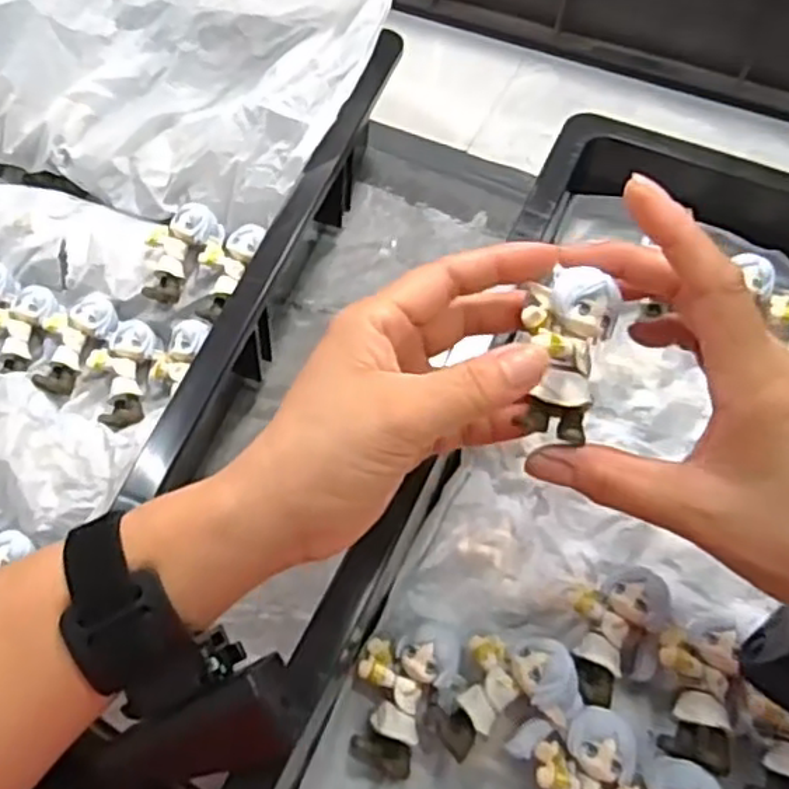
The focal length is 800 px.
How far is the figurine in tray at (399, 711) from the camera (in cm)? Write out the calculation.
Edges: (442, 626), (373, 773)
Actual size ~ 6.8 cm
Apparent size = sqrt((442 - 373)**2 + (773 - 626)**2) = 162 px
Distance = focal length * actual size / apparent size = 800 * 6.8 / 162 = 33.6 cm
